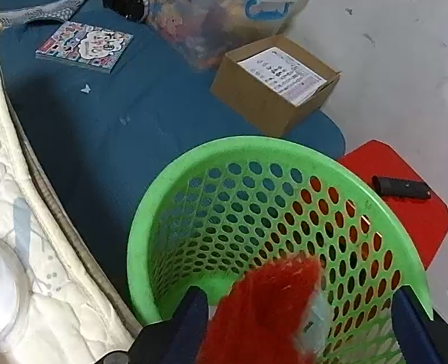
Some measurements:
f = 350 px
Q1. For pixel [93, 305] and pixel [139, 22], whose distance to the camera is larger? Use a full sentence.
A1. Of the two, pixel [93, 305] and pixel [139, 22], the farther is pixel [139, 22].

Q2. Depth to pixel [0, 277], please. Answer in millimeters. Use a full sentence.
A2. The image puts pixel [0, 277] at a depth of 156 mm.

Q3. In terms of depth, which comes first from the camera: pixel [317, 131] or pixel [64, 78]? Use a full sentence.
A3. The nearer to the camera, of pixel [317, 131] and pixel [64, 78], is pixel [64, 78].

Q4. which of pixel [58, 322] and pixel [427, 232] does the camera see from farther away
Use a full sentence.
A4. Of pixel [58, 322] and pixel [427, 232], the one farther from the camera is pixel [427, 232].

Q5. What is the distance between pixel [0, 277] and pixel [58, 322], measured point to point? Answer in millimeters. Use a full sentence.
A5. From pixel [0, 277] to pixel [58, 322] it is 42 mm.

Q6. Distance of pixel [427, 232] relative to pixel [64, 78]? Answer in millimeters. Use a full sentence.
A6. Measured in 3D, the distance from pixel [64, 78] to pixel [427, 232] is 834 mm.

